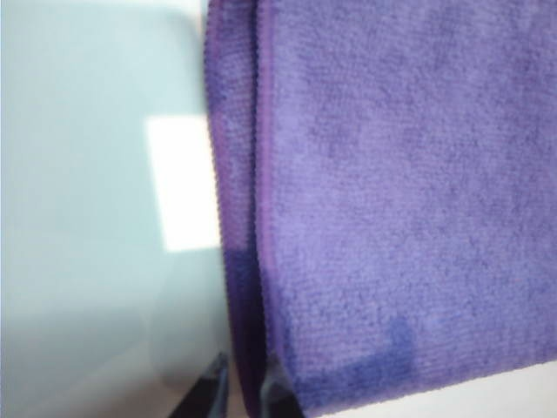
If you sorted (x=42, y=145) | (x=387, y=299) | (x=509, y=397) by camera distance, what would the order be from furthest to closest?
(x=509, y=397) → (x=387, y=299) → (x=42, y=145)

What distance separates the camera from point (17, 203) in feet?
0.348

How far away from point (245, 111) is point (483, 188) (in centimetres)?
9.4

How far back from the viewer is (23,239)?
108 millimetres

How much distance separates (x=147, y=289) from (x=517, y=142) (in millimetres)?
143

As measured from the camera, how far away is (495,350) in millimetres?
149

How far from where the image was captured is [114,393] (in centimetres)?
12.1

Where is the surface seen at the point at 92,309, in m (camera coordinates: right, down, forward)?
(-0.056, 0.029, 0.116)

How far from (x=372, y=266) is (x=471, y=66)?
0.258 feet

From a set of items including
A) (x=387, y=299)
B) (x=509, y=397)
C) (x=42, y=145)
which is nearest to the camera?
(x=42, y=145)

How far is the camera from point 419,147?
0.135 m

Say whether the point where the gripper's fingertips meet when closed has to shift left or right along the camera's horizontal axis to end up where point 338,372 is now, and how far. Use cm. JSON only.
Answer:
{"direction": "right", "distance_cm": 2.6}

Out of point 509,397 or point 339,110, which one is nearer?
point 339,110

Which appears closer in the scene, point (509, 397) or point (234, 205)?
point (234, 205)

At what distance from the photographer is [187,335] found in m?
0.125

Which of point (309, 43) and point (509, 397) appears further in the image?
point (509, 397)

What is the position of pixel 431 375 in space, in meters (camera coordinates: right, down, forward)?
(0.050, 0.057, 0.136)

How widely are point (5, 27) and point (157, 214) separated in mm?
61

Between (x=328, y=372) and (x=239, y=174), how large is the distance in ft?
0.215

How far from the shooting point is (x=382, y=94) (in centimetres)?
12.7

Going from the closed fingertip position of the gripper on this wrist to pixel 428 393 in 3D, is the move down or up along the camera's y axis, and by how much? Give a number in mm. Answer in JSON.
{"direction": "down", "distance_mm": 34}

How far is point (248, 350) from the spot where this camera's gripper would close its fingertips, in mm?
20

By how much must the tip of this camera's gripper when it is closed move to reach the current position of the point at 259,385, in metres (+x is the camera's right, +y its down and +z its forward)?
(0.002, 0.013, 0.021)

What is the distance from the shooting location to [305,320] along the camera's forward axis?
0.384ft

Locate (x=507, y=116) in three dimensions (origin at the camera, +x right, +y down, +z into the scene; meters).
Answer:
(0.083, -0.035, 0.149)

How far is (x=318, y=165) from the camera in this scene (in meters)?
0.120

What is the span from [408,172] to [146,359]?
4.07 inches
